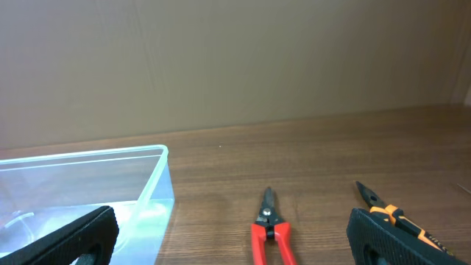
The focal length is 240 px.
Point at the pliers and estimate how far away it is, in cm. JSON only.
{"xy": [270, 227], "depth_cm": 30.5}
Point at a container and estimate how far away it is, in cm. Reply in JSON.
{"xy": [56, 186], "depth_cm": 37.2}
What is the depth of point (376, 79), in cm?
57.8
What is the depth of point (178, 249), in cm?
30.5
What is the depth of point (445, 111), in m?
0.553
